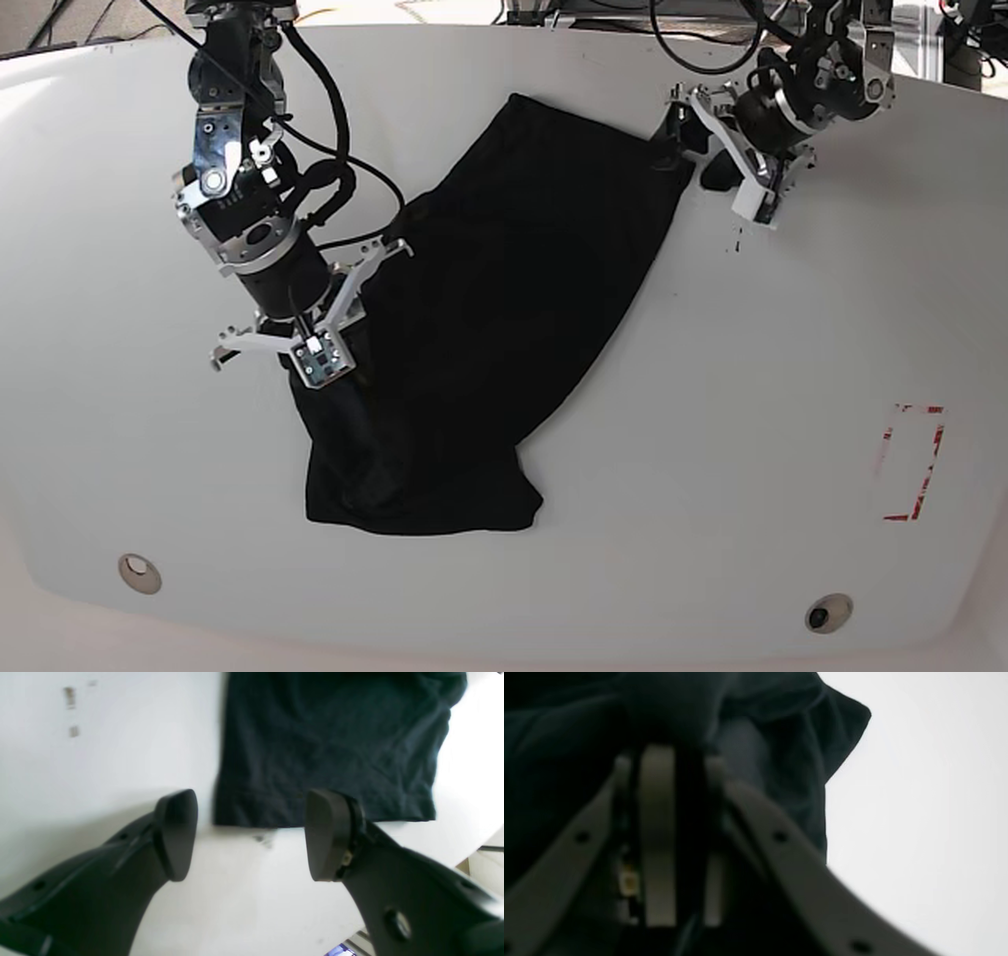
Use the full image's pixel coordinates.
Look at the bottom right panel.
Query: whether pixel (549, 943) is farther from the viewer than pixel (920, 871)
(yes/no)
Result: No.
Query: Estimate the depth separation of pixel (943, 890) relative to pixel (858, 923).
Result: Approximately 30.6 cm.
Query: Distance of pixel (920, 871) relative to pixel (549, 943)?
Result: Approximately 35.1 cm.
Query: With pixel (518, 929) as zero, what's the depth of pixel (993, 772)?
Result: Approximately 39.0 cm.
Query: I want to know how far pixel (548, 881) is from the camera.
Result: Approximately 6.8 cm.
Query: How far is pixel (518, 929) from pixel (943, 890)?
Result: Approximately 36.6 cm.
Query: From pixel (993, 772), how far is pixel (858, 923)?
Result: Approximately 43.7 cm.
